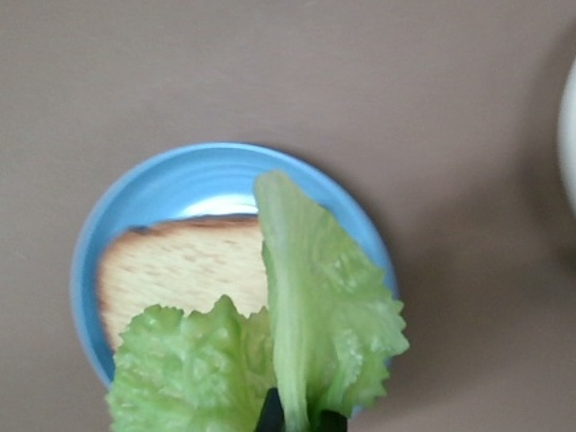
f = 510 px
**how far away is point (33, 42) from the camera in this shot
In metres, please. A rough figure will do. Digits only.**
0.34

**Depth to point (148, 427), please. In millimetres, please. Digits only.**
171

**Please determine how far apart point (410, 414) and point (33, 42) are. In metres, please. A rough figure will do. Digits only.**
0.34

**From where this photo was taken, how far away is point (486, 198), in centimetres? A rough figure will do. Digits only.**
30

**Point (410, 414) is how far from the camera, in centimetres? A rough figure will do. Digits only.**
33

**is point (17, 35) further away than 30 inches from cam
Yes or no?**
no

